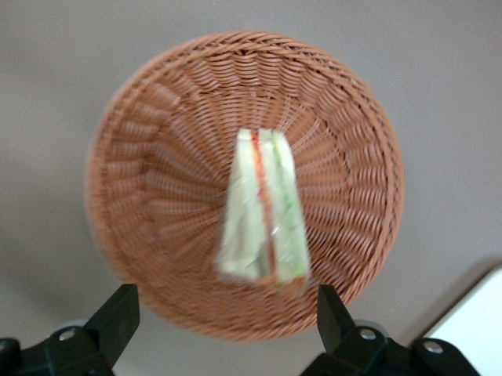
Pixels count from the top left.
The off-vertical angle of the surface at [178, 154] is 88 deg.
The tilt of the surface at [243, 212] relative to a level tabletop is 69 deg.
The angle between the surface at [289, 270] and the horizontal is 45 deg.
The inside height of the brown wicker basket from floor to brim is 4.4 cm.
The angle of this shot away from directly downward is 11 deg.
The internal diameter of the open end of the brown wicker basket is 27.6 cm.
